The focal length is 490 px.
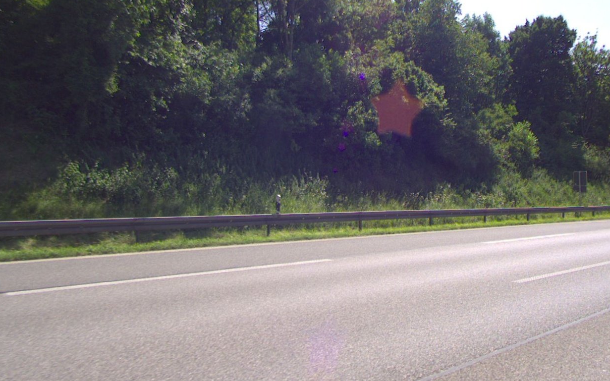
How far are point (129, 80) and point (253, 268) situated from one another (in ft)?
40.2

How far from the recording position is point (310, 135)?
2533cm

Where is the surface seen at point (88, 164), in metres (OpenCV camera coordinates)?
(-7.51, -0.87, 17.42)

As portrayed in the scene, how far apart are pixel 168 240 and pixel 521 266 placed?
8.40 metres

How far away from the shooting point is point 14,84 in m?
17.2

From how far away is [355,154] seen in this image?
85.8 ft

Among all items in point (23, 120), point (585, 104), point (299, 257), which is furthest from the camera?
point (585, 104)

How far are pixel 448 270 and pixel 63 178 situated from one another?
1246cm

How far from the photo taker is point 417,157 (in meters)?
30.7

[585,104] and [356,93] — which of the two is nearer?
[356,93]

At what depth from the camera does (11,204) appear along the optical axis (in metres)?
14.4

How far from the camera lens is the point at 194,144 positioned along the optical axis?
20.5 metres

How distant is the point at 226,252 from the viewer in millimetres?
11664

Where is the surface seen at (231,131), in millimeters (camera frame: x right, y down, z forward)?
(-3298, -2577, 22242)

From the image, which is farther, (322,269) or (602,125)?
(602,125)

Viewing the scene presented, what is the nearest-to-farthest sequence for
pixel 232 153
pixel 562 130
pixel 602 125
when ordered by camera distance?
pixel 232 153 < pixel 562 130 < pixel 602 125

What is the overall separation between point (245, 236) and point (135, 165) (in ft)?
18.5

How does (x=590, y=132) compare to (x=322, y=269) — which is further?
(x=590, y=132)

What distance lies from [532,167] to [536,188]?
8.61 ft

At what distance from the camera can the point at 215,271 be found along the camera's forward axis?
29.7 feet

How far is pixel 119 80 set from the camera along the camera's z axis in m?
18.6

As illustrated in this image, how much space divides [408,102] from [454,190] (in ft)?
17.9

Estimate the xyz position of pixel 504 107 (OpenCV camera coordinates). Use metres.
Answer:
(19.29, -7.69, 46.87)
